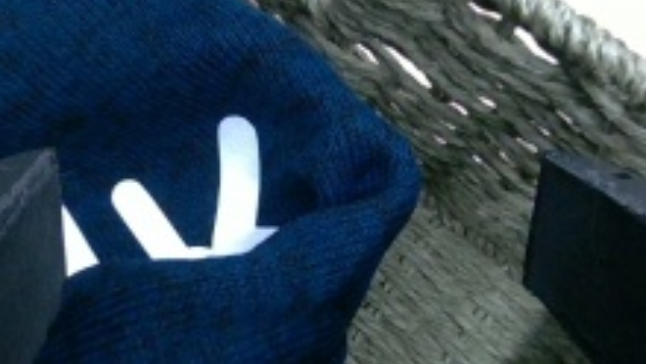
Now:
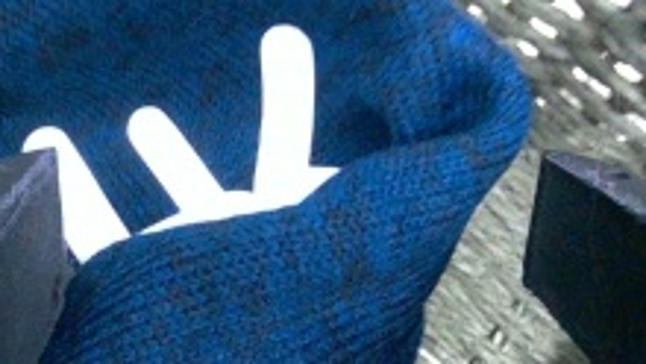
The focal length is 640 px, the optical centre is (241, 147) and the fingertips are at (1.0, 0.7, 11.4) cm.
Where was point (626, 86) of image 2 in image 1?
[508, 169]
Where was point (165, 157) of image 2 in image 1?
[141, 218]
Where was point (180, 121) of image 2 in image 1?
[154, 191]
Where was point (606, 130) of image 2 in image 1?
[502, 204]
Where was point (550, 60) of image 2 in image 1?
[454, 148]
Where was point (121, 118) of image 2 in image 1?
[107, 188]
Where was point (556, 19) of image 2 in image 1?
[451, 116]
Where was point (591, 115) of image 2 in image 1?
[490, 192]
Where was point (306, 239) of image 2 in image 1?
[265, 275]
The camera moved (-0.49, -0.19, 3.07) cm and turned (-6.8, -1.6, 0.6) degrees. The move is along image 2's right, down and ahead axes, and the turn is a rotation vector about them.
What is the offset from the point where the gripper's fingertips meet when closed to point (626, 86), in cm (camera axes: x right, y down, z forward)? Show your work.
In image 1: (508, 169)
Lens distortion: small
Corrected for the turn = (508, 169) rotated by (6.8, 1.6, -0.6) degrees = (530, 90)
Parallax in x = 530 - 626 = -96 px
Pixels from centre = 530 - 241 = 289 px
Depth = (focal length * move right - pixels from centre * move ahead) / parallax = (640 * (-0.49) - 289 * 3.07) / (-96) = (-313.6 - 887.23) / (-96) = -1200.83 / (-96) = 12.5 cm
Right of the camera = (x - centre x) * depth / focal length = (626 - 241) * 12.5 / 640 = 7.5 cm
Down from the camera = (y - centre y) * depth / focal length = (86 - 147) * 12.5 / 640 = -1.2 cm
From the fingertips = (right, down, depth) - fingertips = (7.5, -1.2, 12.5) - (1.0, 0.7, 11.4) = (6.5, -1.9, 1.1) cm
Would the fingertips close on that exact spot? no
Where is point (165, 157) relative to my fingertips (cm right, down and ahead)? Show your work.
In image 1: (141, 218)
Lens distortion: small, but there's too little parallax to triangulate reliably
Estimated depth ~ 12.7 cm
Right of the camera = (x - centre x) * depth / focal length = (165 - 241) * 12.7 / 640 = -1.5 cm
Down from the camera = (y - centre y) * depth / focal length = (157 - 147) * 12.7 / 640 = 0.2 cm
From the fingertips = (right, down, depth) - fingertips = (-1.5, 0.2, 12.7) - (1.0, 0.7, 11.4) = (-2.5, -0.5, 1.3) cm
Would the fingertips close on that exact spot? maybe
